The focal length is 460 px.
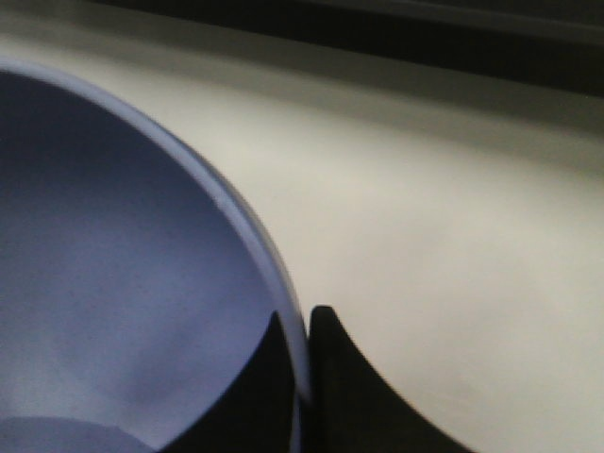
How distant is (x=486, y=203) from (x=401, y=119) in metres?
0.080

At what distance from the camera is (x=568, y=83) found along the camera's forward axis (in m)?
0.215

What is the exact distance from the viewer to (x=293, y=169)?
359 millimetres

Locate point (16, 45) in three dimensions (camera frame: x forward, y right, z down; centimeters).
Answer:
(43.3, -26.9, -15.9)

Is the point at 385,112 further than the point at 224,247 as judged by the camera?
Yes

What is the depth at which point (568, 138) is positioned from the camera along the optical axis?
0.278m

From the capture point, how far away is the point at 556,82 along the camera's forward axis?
218 mm

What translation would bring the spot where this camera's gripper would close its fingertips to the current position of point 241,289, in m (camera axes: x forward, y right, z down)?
(0.020, -0.020, -0.010)

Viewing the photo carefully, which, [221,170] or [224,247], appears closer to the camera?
[224,247]

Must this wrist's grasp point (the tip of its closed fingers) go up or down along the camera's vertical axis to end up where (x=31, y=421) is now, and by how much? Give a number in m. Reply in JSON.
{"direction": "down", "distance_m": 0.033}

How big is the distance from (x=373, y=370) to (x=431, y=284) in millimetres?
271

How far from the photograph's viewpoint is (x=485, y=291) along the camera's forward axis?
327mm

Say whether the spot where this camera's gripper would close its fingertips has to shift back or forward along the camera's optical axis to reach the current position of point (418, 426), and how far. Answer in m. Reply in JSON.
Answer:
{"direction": "back", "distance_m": 0.051}

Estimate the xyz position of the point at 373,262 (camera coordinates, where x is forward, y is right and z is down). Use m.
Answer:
(0.357, 0.052, 0.036)

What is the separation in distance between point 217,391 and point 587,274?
10.18 inches

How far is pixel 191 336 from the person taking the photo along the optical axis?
0.470 feet

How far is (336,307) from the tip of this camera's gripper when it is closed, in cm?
27.0

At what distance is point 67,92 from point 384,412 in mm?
108

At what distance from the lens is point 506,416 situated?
0.353 meters

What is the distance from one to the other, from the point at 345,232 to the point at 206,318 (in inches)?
8.89

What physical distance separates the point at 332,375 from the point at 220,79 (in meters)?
0.317

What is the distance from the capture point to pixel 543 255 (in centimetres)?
30.4

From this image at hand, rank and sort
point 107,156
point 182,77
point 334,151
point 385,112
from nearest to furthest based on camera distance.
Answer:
point 107,156
point 385,112
point 334,151
point 182,77

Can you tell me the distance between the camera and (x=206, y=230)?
0.449ft

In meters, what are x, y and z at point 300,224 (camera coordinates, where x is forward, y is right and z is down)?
(0.372, -0.004, 0.006)

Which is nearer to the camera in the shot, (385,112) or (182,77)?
(385,112)

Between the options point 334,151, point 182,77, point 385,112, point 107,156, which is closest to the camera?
point 107,156
